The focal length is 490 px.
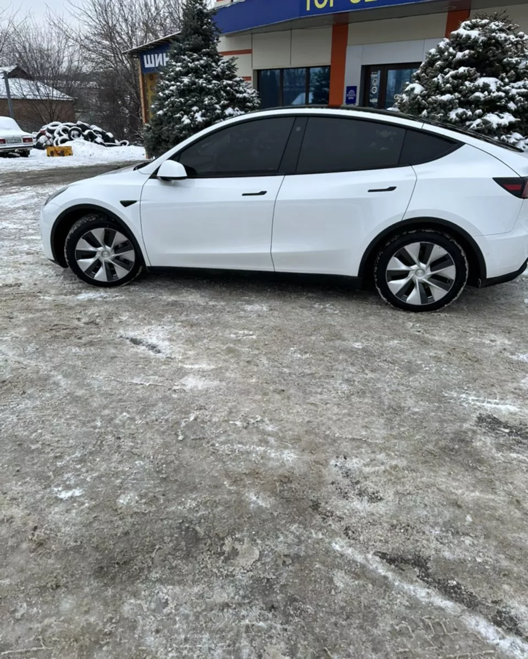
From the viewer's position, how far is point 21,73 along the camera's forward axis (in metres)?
33.9

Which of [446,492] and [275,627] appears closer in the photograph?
[275,627]

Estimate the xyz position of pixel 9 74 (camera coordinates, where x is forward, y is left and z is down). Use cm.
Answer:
(3123, 1612, -1616)

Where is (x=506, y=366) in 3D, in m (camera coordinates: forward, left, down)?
(3.51, -1.73, 0.26)

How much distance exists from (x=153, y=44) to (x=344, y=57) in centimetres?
837

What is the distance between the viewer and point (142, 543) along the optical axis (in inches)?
83.1

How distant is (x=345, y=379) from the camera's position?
3352mm

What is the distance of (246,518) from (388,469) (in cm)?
78

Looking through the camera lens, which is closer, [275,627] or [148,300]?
[275,627]

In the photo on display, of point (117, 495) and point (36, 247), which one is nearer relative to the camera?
point (117, 495)

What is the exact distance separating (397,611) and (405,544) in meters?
0.32

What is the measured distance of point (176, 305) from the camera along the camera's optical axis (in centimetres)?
460

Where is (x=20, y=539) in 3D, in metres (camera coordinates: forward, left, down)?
(2.13, 1.05, 0.91)

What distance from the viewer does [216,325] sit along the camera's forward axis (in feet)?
13.7

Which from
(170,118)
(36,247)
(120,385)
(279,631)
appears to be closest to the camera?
(279,631)

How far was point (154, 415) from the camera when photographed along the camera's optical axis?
2.95 m

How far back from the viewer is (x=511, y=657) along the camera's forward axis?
1663mm

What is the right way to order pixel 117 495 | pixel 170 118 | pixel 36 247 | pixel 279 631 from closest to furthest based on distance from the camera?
pixel 279 631, pixel 117 495, pixel 36 247, pixel 170 118

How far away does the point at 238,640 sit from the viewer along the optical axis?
5.68 feet

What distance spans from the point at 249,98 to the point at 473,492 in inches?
416

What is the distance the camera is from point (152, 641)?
1730 mm

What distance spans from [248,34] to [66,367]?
14.9 m

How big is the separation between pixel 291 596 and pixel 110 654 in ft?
2.18
